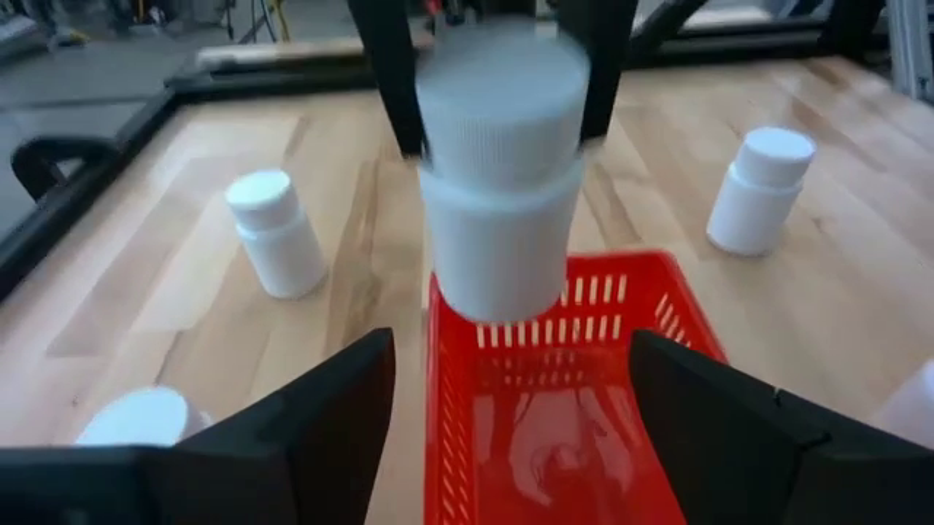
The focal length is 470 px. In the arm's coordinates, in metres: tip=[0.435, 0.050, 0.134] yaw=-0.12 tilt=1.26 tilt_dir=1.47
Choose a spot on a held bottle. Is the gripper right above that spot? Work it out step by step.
Held bottle: at (499, 181)
Spot straight below the gripper: below the picture
Gap right in the picture ≈ -0.002 m
Gap up in the picture ≈ 0.008 m
Picture right, in the arm's axes = (cos(yaw), sin(yaw)) = (cos(-0.12), sin(-0.12)) = (0.993, -0.120)
Picture up, in the arm's axes = (-sin(yaw), cos(yaw)) = (0.120, 0.993)
Move = gap right · picture right + gap up · picture up = -0.002 · (0.993, -0.120) + 0.008 · (0.120, 0.993) = (-0.001, 0.008) m
Target = tip + move = (0.435, 0.050) + (-0.001, 0.008) = (0.434, 0.058) m
Distance to move = √((-0.001)² + 0.008²) = 0.008 m
Lined up (within 0.02 m)? 0.008 < 0.02, so yes
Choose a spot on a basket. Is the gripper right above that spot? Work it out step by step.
Basket: at (686, 312)
Spot straight below the gripper: below the picture
Gap right in the picture ≈ 0.075 m
Gap up in the picture ≈ 0.069 m
Picture right, in the arm's axes = (cos(yaw), sin(yaw)) = (cos(-0.12), sin(-0.12)) = (0.993, -0.120)
Picture up, in the arm's axes = (-sin(yaw), cos(yaw)) = (0.120, 0.993)
Move = gap right · picture right + gap up · picture up = 0.075 · (0.993, -0.120) + 0.069 · (0.120, 0.993) = (0.083, 0.060) m
Target = tip + move = (0.435, 0.050) + (0.083, 0.060) = (0.518, 0.110) m
Distance to move = √(0.083² + 0.060²) = 0.102 m
Lined up (within 0.02 m)? 0.102 ≥ 0.02, so no
